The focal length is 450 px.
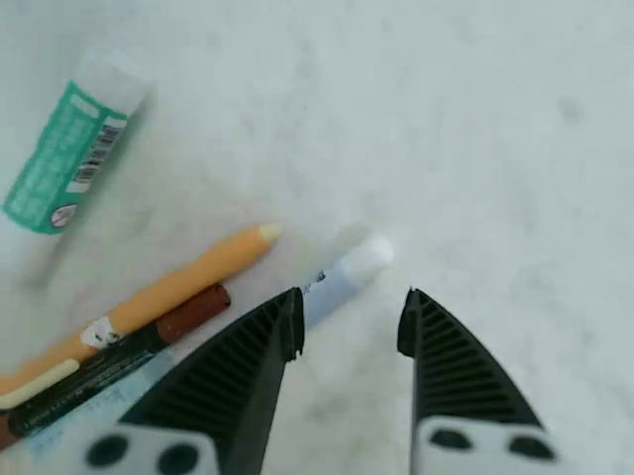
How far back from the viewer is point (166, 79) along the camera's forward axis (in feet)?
0.510

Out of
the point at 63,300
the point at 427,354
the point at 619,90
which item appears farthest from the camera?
the point at 63,300

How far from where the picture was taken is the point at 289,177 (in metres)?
0.154

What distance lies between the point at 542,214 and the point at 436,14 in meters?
0.072

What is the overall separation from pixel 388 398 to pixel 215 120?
116 millimetres

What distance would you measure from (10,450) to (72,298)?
79 millimetres

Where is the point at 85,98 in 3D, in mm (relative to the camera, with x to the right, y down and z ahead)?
(-78, -45, 145)

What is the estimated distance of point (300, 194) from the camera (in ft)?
0.507

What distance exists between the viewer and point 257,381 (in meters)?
0.097

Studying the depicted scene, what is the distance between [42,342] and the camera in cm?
17.7

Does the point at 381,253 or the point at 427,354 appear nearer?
the point at 427,354

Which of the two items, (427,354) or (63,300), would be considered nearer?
(427,354)

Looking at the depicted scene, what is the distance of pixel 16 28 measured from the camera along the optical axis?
161 mm

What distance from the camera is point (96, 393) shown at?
0.162 metres

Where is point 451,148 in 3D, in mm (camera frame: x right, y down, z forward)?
(40, -29, 145)

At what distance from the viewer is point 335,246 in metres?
0.155

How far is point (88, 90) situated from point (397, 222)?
10.9 cm

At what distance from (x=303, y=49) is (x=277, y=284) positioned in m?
0.081

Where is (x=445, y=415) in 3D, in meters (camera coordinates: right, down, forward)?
(0.022, 0.033, 0.084)

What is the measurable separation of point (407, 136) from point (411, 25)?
34mm

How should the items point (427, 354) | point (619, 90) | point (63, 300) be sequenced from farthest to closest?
1. point (63, 300)
2. point (619, 90)
3. point (427, 354)

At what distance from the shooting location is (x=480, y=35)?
0.458 feet

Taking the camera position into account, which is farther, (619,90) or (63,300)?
(63,300)
